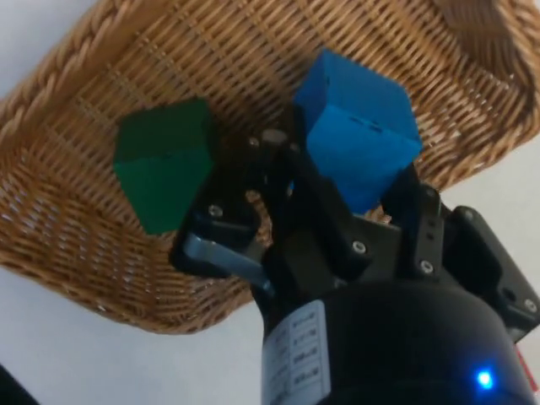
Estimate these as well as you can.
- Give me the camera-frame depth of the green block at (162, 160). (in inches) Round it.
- ~10 inches
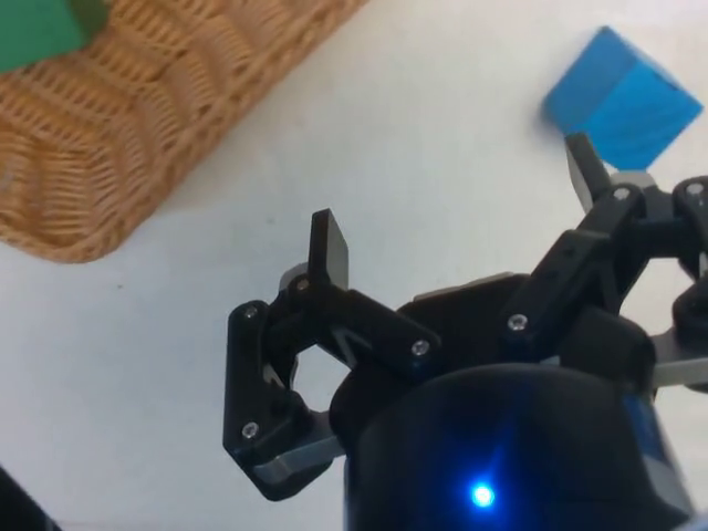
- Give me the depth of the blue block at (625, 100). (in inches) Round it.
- ~13 inches
